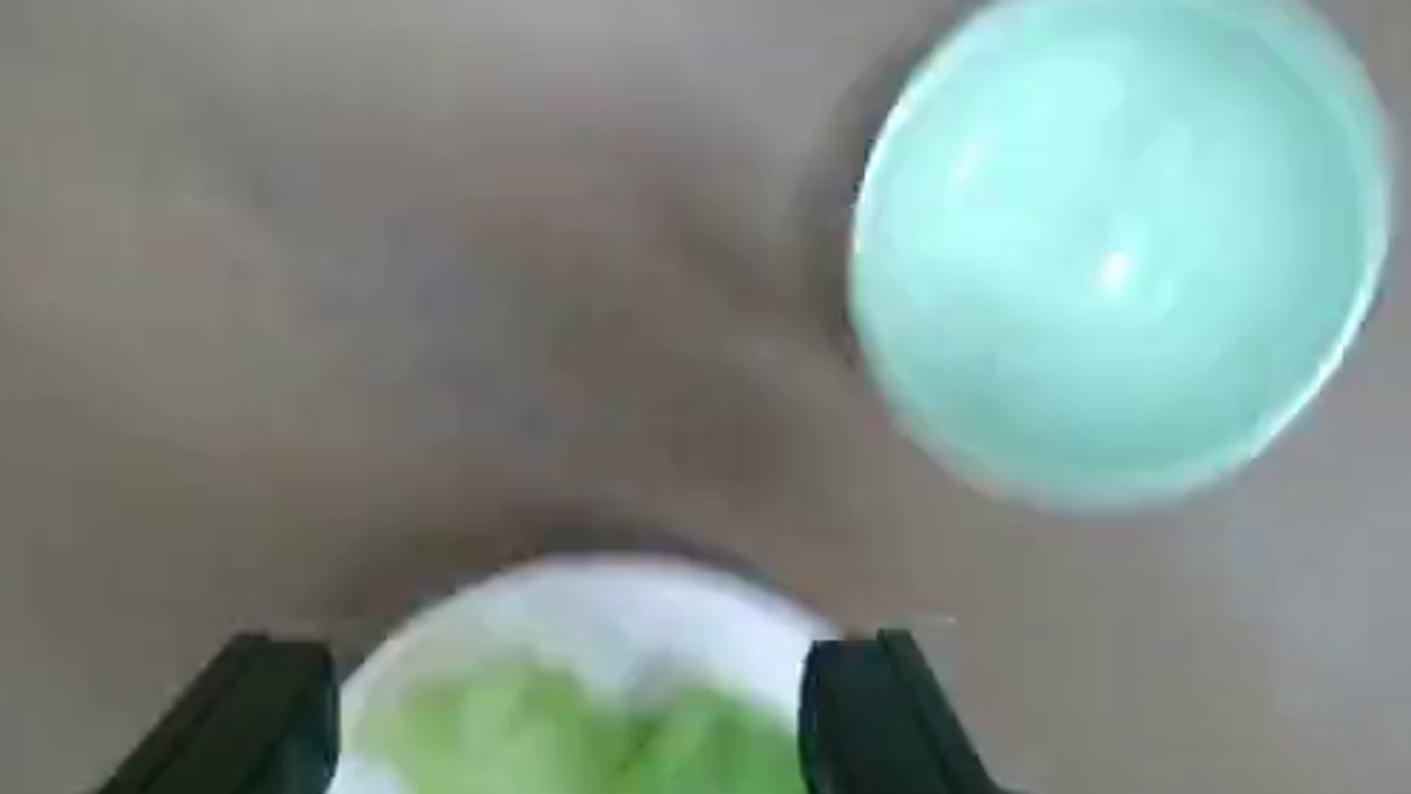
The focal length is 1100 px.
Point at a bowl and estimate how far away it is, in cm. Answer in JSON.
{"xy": [1122, 220], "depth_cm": 29.3}
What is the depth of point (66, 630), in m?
0.322
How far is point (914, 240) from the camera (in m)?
0.290
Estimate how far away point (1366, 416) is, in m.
0.314
